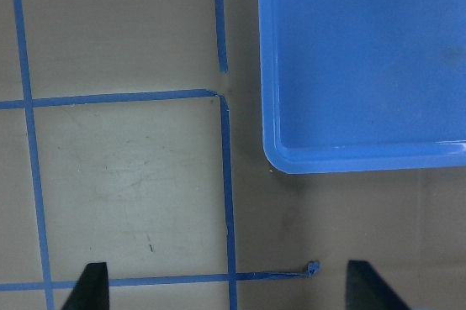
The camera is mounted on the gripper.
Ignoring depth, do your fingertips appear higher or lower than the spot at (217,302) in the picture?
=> The fingertips are higher in the picture.
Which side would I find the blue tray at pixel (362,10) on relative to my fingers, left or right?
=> From what I can see, right.
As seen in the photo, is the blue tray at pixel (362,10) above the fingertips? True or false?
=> True.
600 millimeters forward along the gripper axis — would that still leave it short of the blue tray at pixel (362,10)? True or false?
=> False.
